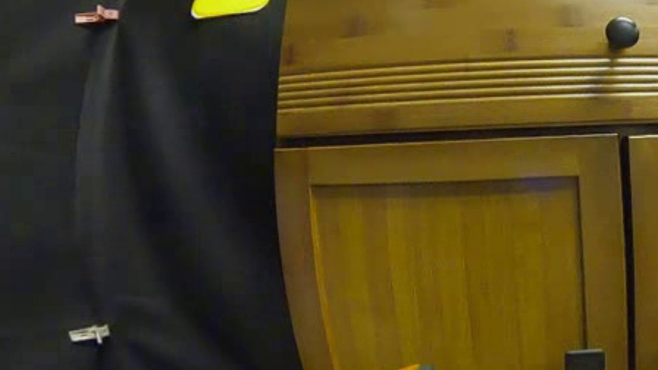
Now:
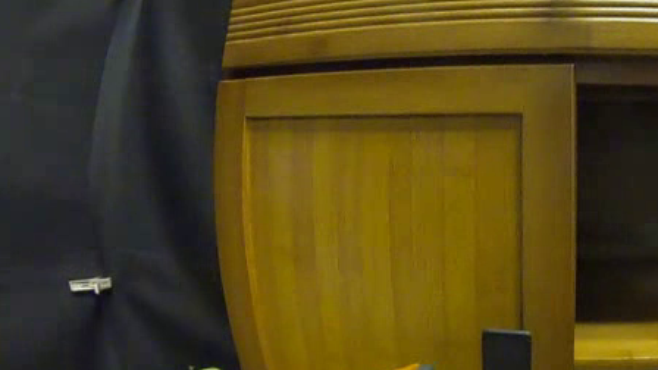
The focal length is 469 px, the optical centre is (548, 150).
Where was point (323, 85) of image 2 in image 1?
[393, 155]
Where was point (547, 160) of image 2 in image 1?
[601, 213]
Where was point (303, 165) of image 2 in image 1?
[375, 228]
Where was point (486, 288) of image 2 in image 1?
[555, 326]
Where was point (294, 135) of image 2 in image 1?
[363, 201]
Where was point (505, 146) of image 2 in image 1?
[565, 204]
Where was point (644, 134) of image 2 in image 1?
hidden
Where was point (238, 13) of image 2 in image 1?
[287, 81]
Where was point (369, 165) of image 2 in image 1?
[444, 225]
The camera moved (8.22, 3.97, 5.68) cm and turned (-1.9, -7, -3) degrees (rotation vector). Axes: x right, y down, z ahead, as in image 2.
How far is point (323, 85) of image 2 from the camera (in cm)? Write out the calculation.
In image 1: (393, 155)
Lens distortion: too large to triangulate
Depth ≈ 30.2 cm
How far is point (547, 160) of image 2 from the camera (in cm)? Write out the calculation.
In image 1: (601, 213)
Lens distortion: too large to triangulate
Depth ≈ 29.5 cm
